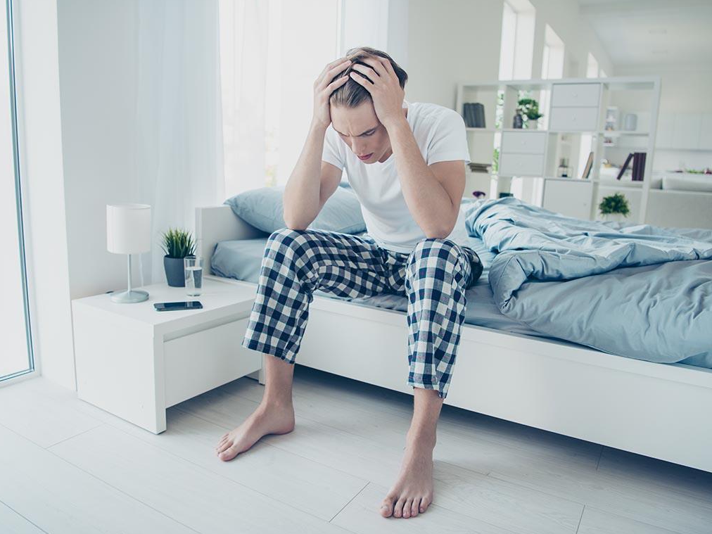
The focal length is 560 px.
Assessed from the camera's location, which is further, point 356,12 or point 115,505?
point 356,12

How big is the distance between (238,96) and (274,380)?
123cm

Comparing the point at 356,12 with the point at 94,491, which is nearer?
the point at 94,491

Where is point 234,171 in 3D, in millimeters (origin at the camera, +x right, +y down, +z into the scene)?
(-492, -388, 2285)

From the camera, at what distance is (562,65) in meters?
6.33

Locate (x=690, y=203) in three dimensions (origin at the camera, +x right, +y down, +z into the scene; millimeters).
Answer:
(2655, -502, 4437)

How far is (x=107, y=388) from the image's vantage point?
1606 mm

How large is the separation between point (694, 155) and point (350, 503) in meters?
10.6

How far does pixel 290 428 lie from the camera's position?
1.53 meters

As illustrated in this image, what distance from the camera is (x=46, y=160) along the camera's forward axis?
68.2 inches

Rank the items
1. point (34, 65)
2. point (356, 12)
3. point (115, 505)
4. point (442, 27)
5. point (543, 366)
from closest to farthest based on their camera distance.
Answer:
point (115, 505), point (543, 366), point (34, 65), point (356, 12), point (442, 27)

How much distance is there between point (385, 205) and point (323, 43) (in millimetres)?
1685

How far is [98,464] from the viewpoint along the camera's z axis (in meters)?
1.36

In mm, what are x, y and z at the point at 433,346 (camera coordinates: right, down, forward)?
(172, 176, 1245)

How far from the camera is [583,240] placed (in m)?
1.86

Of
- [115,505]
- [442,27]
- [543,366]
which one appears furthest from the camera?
[442,27]

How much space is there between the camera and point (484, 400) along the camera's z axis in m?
1.52

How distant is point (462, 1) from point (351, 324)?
318 cm

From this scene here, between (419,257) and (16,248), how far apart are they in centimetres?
135

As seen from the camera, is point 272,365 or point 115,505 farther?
point 272,365

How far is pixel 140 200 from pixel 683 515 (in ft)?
5.87

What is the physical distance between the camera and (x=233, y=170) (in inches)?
89.9

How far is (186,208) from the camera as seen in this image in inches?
81.2
